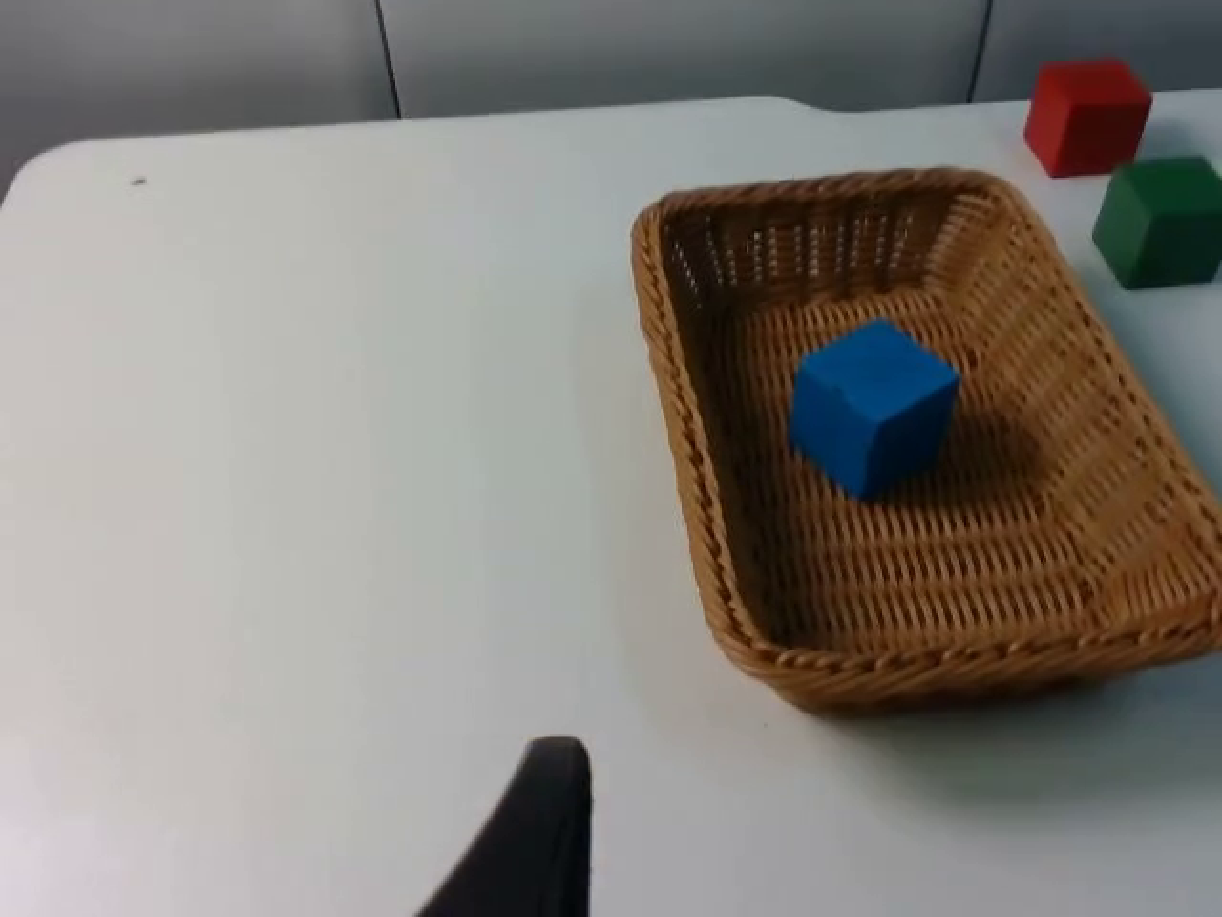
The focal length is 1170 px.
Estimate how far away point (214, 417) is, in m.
0.593
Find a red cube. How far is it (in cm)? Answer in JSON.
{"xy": [1089, 113], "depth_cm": 68.5}
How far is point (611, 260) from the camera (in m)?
0.673
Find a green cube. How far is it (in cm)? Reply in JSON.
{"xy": [1159, 214], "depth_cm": 60.5}
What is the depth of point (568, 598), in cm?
50.9
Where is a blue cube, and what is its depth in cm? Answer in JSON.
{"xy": [871, 392], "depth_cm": 49.9}
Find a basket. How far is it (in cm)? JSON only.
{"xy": [1051, 558], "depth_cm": 50.9}
